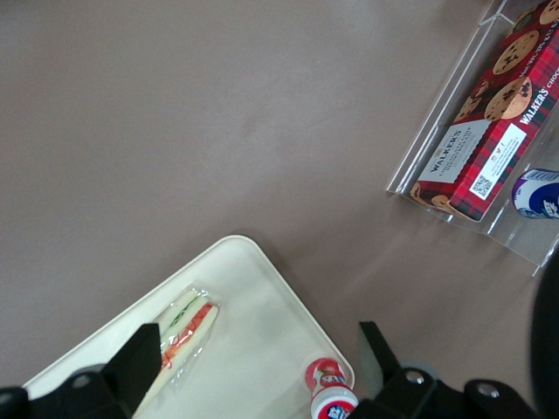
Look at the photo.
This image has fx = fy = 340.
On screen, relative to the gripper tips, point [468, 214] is higher.
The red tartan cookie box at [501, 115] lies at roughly 0.308 m from the camera.
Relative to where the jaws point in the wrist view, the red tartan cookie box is 0.120 m up.
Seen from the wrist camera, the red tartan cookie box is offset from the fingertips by 0.210 m to the right.
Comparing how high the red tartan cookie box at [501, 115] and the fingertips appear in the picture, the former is higher.
